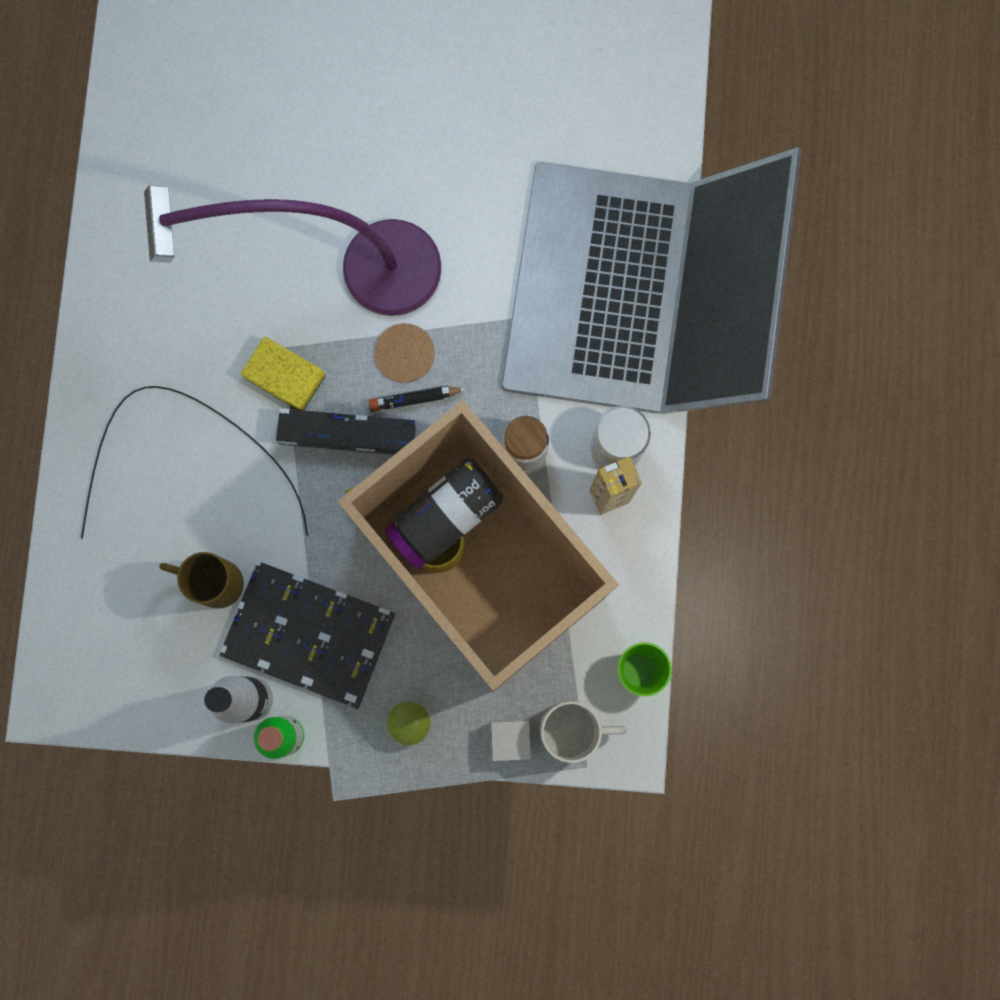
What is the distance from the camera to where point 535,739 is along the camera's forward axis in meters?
1.888

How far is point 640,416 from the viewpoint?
1838 millimetres

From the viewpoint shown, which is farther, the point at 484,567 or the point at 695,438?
the point at 695,438

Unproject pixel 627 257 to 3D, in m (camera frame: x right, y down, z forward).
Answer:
(0.180, -0.343, 1.969)

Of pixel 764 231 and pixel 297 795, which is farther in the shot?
pixel 297 795

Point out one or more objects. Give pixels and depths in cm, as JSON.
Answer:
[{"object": "marker", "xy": [412, 398], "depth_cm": 193.5}, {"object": "laptop", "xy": [652, 287], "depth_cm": 196.2}]

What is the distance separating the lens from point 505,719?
189.1cm

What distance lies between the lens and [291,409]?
6.282ft

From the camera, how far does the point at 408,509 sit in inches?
70.37

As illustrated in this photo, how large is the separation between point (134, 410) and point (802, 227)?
1.360m

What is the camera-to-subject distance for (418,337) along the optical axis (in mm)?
1962

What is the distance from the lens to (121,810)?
2.511m

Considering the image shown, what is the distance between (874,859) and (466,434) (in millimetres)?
1211

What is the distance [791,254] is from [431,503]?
1.190m

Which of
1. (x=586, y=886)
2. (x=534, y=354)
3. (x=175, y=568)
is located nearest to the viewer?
(x=175, y=568)

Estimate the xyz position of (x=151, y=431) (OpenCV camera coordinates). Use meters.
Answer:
(-0.488, -0.096, 1.948)

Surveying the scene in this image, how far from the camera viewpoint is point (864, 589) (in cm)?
256.5

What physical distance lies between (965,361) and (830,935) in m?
1.087
